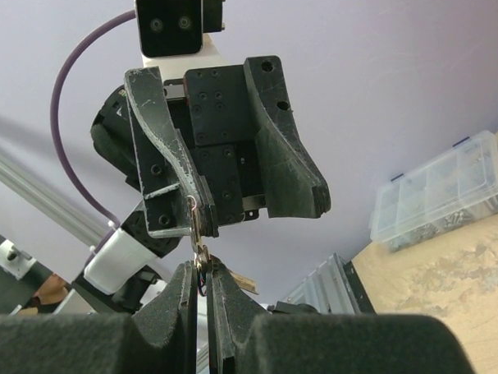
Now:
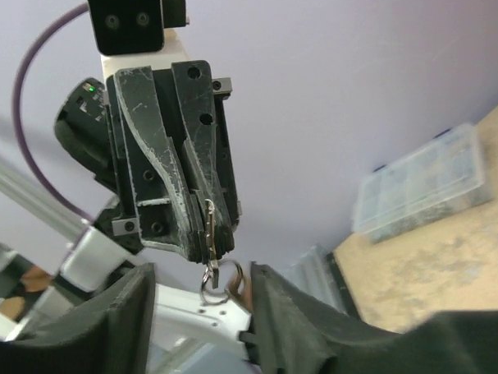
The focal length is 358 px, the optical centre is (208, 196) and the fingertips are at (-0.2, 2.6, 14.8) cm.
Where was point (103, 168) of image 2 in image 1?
[132, 171]
